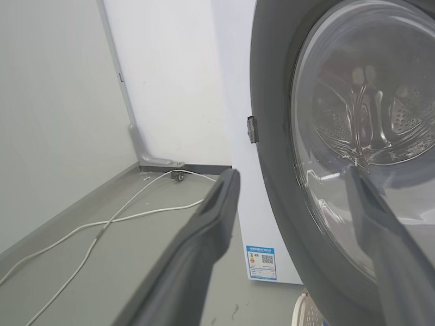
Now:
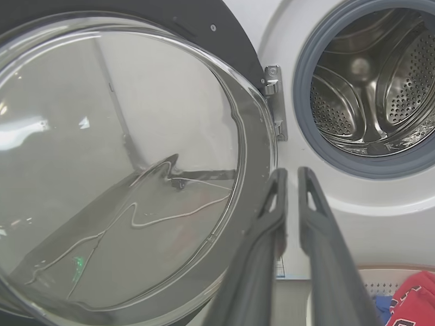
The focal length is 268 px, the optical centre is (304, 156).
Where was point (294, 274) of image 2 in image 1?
[285, 277]
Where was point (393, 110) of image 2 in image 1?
[399, 120]
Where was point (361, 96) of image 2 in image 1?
[369, 103]
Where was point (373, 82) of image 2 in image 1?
[380, 92]
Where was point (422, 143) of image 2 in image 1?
[421, 156]
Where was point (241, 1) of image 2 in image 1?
[249, 3]
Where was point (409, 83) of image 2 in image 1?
[415, 95]
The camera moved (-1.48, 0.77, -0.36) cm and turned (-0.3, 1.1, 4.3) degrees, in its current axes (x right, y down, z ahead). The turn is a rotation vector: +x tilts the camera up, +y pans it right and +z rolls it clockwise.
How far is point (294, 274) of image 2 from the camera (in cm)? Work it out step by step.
Same point in image 1: (285, 277)
Lens distortion: small
Without the rotation = (285, 277) rotated by (0.3, -1.1, -4.3) degrees = (289, 277)
Parallax in x = 289 - 294 = -5 px, too small to triangulate
Estimated depth ~ 68.2 cm
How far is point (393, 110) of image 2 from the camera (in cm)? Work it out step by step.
Same point in image 1: (399, 120)
Lens distortion: small
Without the rotation = (399, 120) rotated by (0.3, -1.1, -4.3) degrees = (390, 112)
Parallax in x = 390 - 393 = -3 px, too small to triangulate
Estimated depth ~ 85.1 cm
